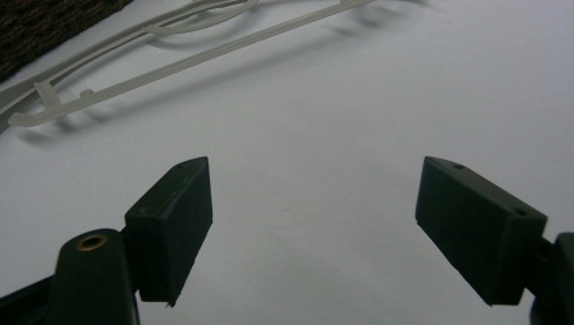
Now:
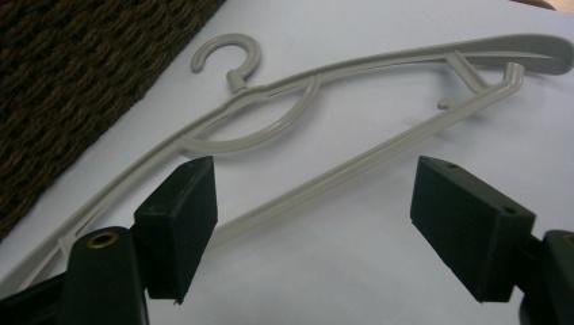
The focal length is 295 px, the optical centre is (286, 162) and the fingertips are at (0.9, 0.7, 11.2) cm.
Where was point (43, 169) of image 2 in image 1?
[28, 41]
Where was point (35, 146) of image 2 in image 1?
[24, 17]
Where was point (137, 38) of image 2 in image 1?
out of view
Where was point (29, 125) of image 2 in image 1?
out of view
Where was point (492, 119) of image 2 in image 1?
[384, 25]
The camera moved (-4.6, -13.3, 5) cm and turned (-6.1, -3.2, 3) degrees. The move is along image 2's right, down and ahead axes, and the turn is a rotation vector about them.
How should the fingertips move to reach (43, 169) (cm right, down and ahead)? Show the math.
In image 1: (28, 41)
Lens distortion: small
Without the rotation = (28, 41) rotated by (6.1, 3.2, -3) degrees = (38, 23)
Parallax in y = 23 − 169 = -146 px
Pixels from centre = 23 − 162 = -139 px
Depth = (focal length × move down − pixels from centre × move ahead) / parallax = (295 × (-13.3) − (-139) × 5) / (-146) = (-3923.5 − (-695)) / (-146) = -3228.5 / (-146) = 22.1 cm
Right of the camera ≈ -18.4 cm
Down from the camera ≈ 0.6 cm
From the fingertips = (right, down, depth) − fingertips = (-18.4, 0.6, 22.1) − (0.9, 0.7, 11.2) = (-19.3, -0.1, 10.9) cm
Would the fingertips close on that exact spot? no
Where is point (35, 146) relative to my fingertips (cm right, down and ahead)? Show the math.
In image 1: (24, 17)
Lens distortion: small
Without the rotation = (24, 17) rotated by (6.1, 3.2, -3) degrees = (31, -2)
Parallax in y = -2 − 146 = -148 px
Pixels from centre = -2 − 162 = -164 px
Depth = (focal length × move down − pixels from centre × move ahead) / parallax = (295 × (-13.3) − (-164) × 5) / (-148) = (-3923.5 − (-820)) / (-148) = -3103.5 / (-148) = 21.0 cm
Right of the camera = (x − centre x) × depth / focal length = (35 − 286) × 21.0 / 295 = -17.9 cm
Down from the camera = (y − centre y) × depth / focal length = (146 − 162) × 21.0 / 295 = -1.1 cm
From the fingertips = (right, down, depth) − fingertips = (-17.9, -1.1, 21.0) − (0.9, 0.7, 11.2) = (-18.8, -1.8, 9.8) cm
Would the fingertips close on that exact spot? no
